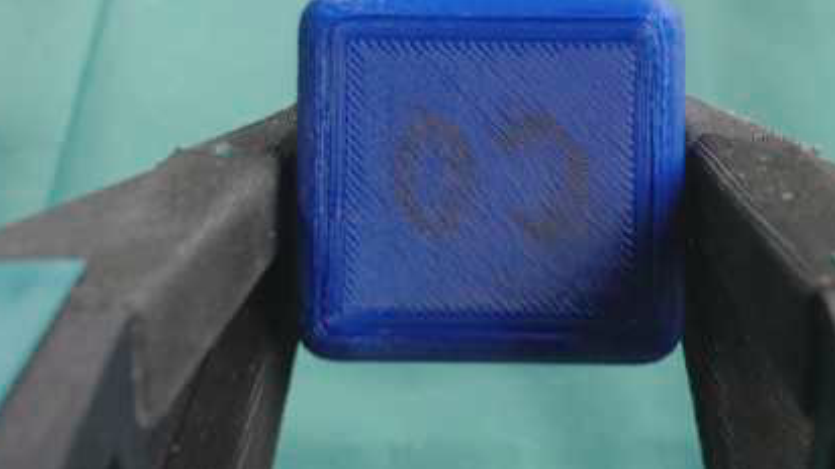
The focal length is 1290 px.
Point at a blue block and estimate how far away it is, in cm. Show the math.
Pixel: (494, 134)
Endpoints: (300, 176), (682, 176)
Apparent span = 682 - 300 = 382 px
Physical span ≈ 4.2 cm
Depth = focal length · physical span / apparent span = 1290 · 4.2 / 382 = 14.2 cm
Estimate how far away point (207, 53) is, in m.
0.504
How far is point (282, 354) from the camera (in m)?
0.145
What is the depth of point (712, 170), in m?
0.136
